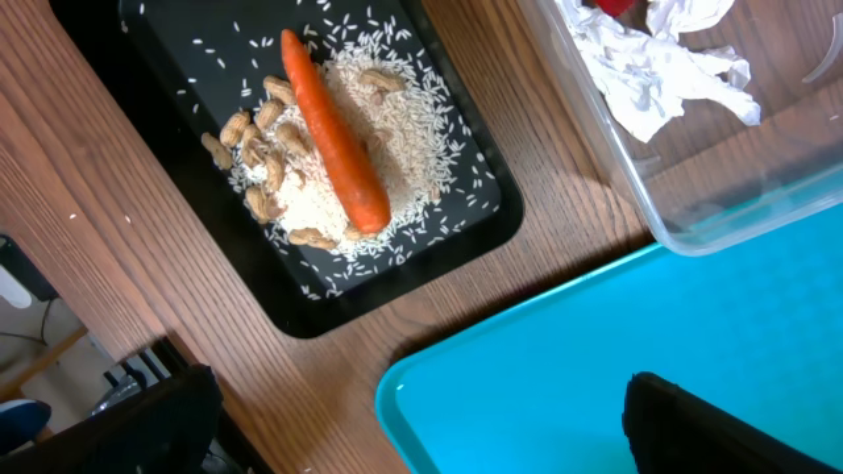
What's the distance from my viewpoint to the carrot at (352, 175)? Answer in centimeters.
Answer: 26.2
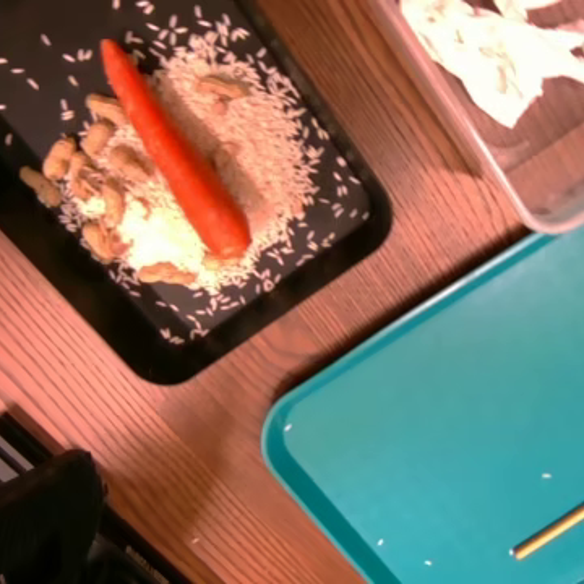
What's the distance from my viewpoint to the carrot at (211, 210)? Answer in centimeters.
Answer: 29.3
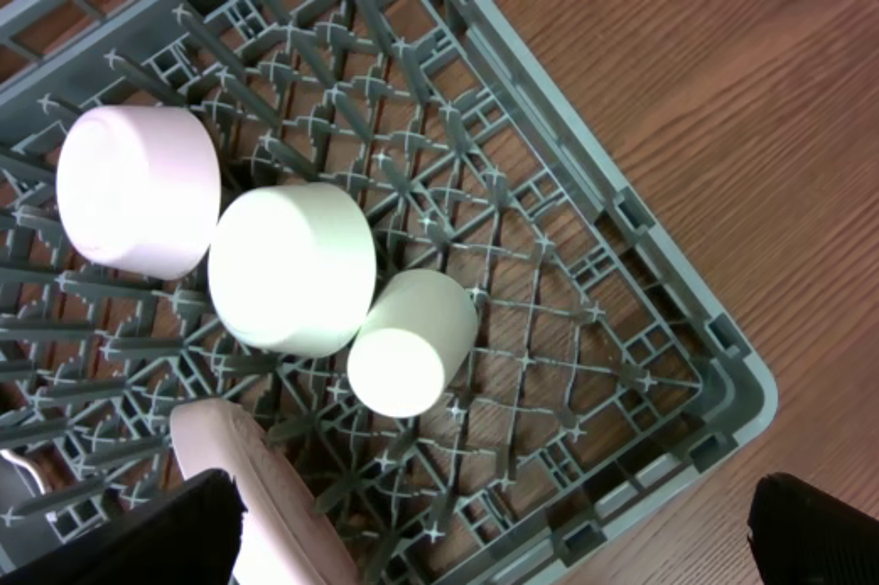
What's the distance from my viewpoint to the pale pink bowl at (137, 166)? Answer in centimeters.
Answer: 32.4
